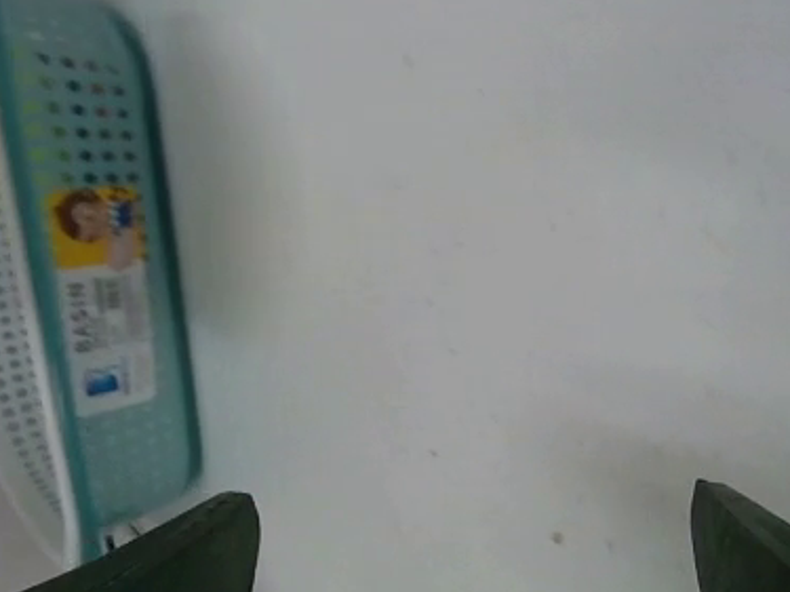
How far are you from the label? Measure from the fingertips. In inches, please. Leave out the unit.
14.5
